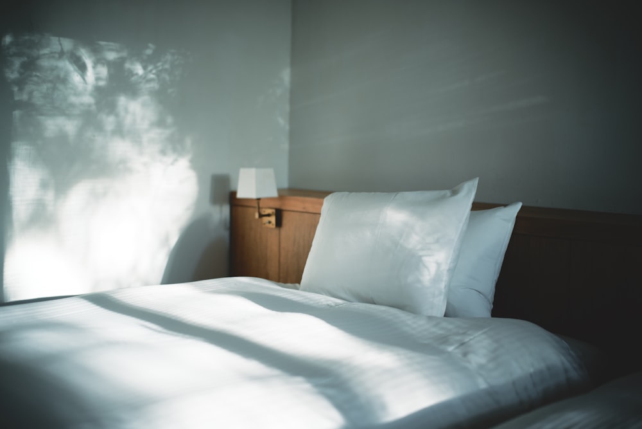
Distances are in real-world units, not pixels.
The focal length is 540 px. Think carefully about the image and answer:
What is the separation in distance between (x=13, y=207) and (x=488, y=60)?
222 cm

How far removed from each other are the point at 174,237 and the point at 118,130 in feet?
2.15

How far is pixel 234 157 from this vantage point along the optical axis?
3.21 meters

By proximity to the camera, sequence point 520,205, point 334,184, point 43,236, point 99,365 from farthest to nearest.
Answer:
1. point 334,184
2. point 43,236
3. point 520,205
4. point 99,365

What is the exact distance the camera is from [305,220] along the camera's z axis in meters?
2.71

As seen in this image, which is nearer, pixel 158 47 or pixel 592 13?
pixel 592 13

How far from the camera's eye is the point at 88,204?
2.69 meters

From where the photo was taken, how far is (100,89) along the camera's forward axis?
2691 mm

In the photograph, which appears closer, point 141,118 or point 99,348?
point 99,348

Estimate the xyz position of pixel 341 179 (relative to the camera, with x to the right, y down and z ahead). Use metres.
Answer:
(0.11, -0.20, 3.06)

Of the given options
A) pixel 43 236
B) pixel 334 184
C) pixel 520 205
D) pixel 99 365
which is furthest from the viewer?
pixel 334 184

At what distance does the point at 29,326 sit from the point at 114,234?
4.37 feet

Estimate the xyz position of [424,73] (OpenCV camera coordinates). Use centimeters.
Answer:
(50, -68, 259)

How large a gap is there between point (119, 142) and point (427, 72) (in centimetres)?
159

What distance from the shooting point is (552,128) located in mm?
2109

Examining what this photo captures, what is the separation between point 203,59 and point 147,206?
2.92 ft

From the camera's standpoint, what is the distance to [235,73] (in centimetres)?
318

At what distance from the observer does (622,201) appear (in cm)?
192

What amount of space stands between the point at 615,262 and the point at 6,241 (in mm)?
2465

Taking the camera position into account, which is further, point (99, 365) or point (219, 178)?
point (219, 178)

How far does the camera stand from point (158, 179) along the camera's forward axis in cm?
294

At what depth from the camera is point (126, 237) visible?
9.34 feet

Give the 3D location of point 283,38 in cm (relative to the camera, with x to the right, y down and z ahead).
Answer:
(-23, -110, 338)
